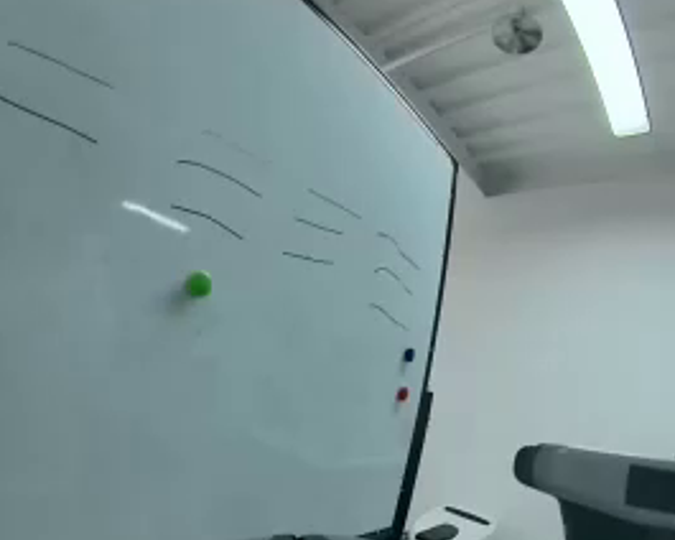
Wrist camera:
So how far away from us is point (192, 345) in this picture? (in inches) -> About 16.4 in.
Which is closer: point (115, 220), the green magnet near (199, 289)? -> Point (115, 220).
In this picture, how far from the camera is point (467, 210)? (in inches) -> About 108.4 in.
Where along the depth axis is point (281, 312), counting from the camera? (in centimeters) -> About 52.7 cm.
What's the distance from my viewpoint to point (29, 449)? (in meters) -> About 0.265 m.
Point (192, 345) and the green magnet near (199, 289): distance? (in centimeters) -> About 6.7 cm.
